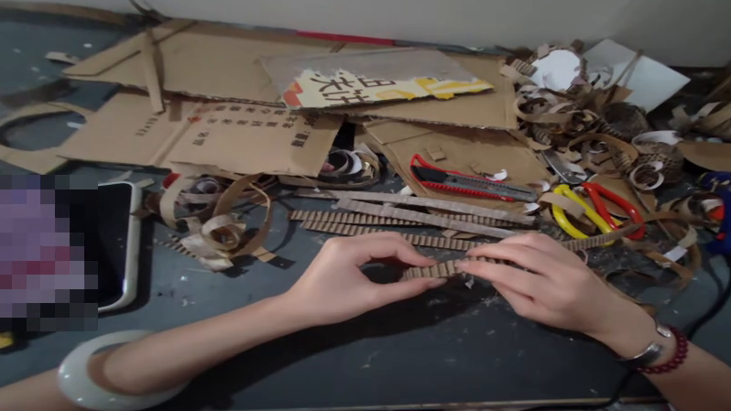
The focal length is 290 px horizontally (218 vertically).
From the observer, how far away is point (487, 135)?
364 millimetres

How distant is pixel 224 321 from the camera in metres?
0.207

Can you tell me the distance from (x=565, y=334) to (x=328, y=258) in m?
0.226

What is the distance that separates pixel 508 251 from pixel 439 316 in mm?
111

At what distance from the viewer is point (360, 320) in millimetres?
242

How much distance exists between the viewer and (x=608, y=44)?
1.433ft

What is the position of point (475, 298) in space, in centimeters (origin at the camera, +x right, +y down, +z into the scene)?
(9.9, 11.3, 24.0)

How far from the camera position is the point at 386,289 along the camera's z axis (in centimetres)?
19.6

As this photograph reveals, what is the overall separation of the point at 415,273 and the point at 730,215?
0.349 metres

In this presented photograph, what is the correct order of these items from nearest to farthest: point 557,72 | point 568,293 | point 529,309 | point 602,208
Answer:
point 568,293, point 529,309, point 602,208, point 557,72

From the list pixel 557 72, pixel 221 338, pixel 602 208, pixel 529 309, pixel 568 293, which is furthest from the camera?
pixel 557 72

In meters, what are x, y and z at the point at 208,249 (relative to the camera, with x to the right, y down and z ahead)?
(-0.125, 0.052, 0.274)

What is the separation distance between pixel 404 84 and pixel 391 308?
1.142ft

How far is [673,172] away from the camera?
29.5 centimetres

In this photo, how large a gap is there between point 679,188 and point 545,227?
0.677 feet

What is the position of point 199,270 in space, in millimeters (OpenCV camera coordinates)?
(-144, 81, 293)

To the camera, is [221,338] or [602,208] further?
[602,208]

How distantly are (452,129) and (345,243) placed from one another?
10.09 inches

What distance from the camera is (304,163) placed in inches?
12.97

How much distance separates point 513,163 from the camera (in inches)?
13.20

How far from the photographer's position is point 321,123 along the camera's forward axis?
0.375 meters

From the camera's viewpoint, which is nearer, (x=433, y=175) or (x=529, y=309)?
(x=529, y=309)

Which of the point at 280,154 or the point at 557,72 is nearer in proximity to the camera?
the point at 280,154
